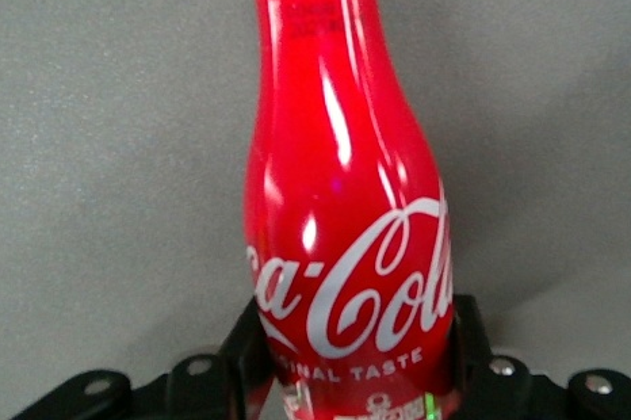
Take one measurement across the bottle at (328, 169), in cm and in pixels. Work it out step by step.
Physical span: about 4.1 cm
Edge pixels: (246, 174), (435, 163)
Span in the image = sqrt((435 - 246)^2 + (174 - 163)^2) = 189 px
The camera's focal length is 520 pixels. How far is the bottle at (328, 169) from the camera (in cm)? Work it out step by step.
Depth = focal length * physical span / span in the image = 520 * 4.1 / 189 = 11.3 cm
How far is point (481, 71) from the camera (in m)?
0.139
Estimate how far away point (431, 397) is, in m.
0.123
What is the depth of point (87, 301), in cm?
15.9
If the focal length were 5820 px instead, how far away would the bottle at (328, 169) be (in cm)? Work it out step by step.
Depth = focal length * physical span / span in the image = 5820 * 4.1 / 189 = 126.3 cm
